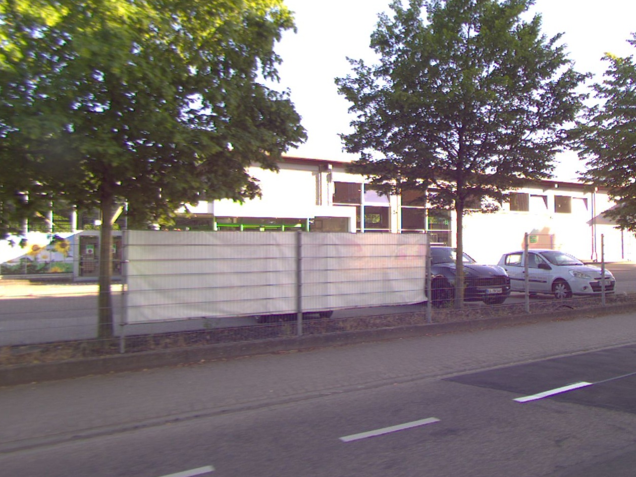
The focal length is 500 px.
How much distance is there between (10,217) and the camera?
25.6ft

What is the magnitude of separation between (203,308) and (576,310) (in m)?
7.78

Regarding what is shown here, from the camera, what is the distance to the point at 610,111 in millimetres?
13558

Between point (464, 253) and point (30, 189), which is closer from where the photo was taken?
point (30, 189)

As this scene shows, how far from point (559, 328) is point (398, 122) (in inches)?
185

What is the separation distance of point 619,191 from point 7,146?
13.9 m

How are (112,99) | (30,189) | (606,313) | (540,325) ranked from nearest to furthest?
(112,99) → (30,189) → (540,325) → (606,313)

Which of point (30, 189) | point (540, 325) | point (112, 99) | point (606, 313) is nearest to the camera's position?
point (112, 99)

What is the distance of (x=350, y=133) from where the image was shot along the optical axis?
10296 mm

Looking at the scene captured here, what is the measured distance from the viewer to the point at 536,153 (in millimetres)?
8902

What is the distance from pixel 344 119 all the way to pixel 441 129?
2671mm

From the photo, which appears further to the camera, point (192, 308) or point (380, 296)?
point (380, 296)

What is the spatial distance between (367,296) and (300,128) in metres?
2.99

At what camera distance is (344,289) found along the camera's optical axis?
8.44 metres

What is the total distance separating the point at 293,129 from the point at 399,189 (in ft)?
11.0

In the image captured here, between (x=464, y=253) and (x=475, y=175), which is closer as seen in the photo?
(x=464, y=253)

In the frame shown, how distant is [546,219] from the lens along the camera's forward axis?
1519 inches

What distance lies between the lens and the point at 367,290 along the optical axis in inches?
338

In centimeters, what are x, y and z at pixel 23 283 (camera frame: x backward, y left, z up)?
(-2179, 1167, -173)

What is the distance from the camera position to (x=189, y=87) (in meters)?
7.26

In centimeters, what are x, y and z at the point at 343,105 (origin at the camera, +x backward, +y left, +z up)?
(-959, -51, 248)

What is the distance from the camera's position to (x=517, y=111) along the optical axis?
398 inches

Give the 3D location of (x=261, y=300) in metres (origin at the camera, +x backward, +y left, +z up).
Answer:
(-7.81, 0.85, -0.91)
